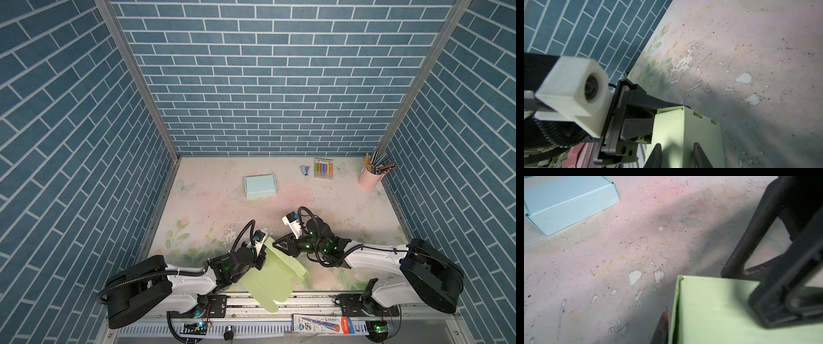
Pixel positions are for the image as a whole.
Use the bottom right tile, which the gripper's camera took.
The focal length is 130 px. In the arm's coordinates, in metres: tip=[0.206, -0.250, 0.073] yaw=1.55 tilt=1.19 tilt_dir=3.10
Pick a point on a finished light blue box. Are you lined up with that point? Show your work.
Finished light blue box: pixel (566, 197)
Going straight down, the gripper lands at: (670, 333)
Gap right in the image ≈ -0.196 m
Gap up in the image ≈ 0.194 m
Image right, in the arm's axes = (cos(yaw), sin(yaw)) = (cos(1.55), sin(1.55)) = (0.021, 1.000)
Image up, in the arm's axes = (-sin(yaw), cos(yaw)) = (-1.000, 0.021)
Move = gap right × image right + gap up × image up = -0.196 × (0.021, 1.000) + 0.194 × (-1.000, 0.021) = (-0.198, -0.192) m
Goal = tip + move = (0.206, -0.250) + (-0.198, -0.192) = (0.008, -0.442) m
Distance to move = √((-0.198)² + (-0.192)²) = 0.276 m
Lined up (within 0.02 m)? 0.276 ≥ 0.02, so no
